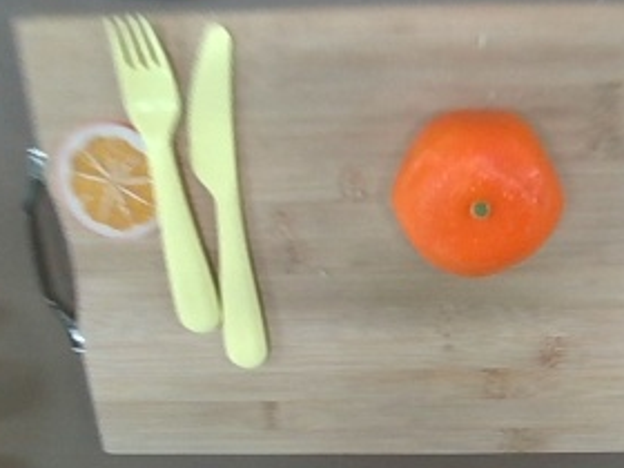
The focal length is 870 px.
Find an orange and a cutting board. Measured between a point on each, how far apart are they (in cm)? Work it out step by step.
Orange: at (480, 199), depth ≈ 36.1 cm
Cutting board: at (573, 351), depth ≈ 45.4 cm
Gap in the image plane ≈ 9.0 cm
Depth gap = 45.4 - 36.1 = 9.3 cm
Straight-line distance = √(gap in the image plane² + depth gap²) = √(9.0² + 9.3²) = 12.9 cm
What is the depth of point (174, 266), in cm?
43.1
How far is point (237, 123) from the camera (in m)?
0.409
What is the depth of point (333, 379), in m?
0.464
